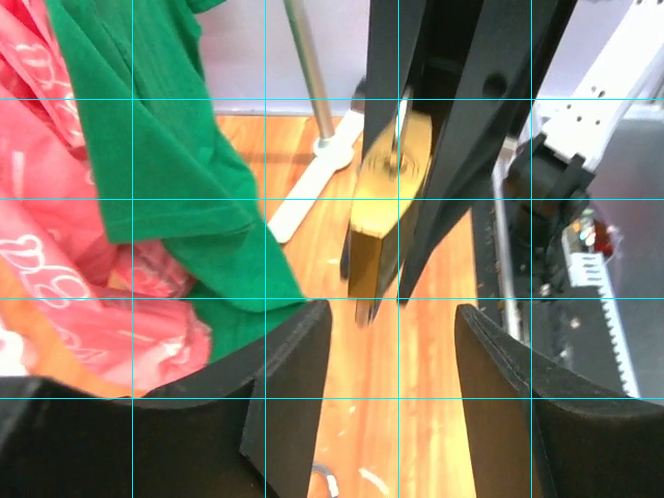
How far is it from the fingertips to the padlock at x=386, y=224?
1.8 in.
